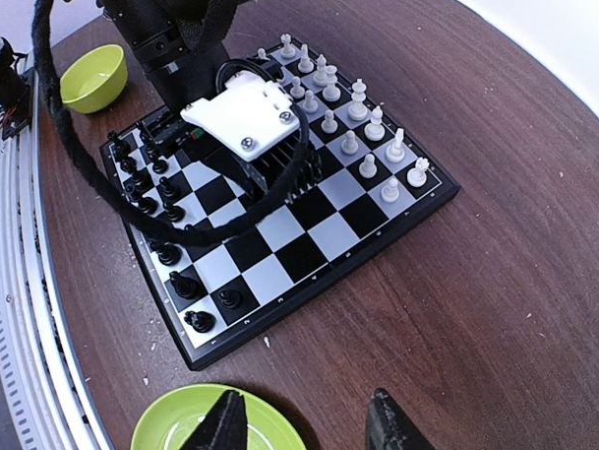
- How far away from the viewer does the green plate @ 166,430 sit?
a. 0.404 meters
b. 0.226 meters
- b
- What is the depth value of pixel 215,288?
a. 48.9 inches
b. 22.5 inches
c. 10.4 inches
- c
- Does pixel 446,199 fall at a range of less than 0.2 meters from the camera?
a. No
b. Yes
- a
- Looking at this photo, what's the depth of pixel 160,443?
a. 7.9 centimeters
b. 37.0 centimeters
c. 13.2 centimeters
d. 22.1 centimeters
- d
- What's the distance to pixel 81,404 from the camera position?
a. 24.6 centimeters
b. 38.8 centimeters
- a
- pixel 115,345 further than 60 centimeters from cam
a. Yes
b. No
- b
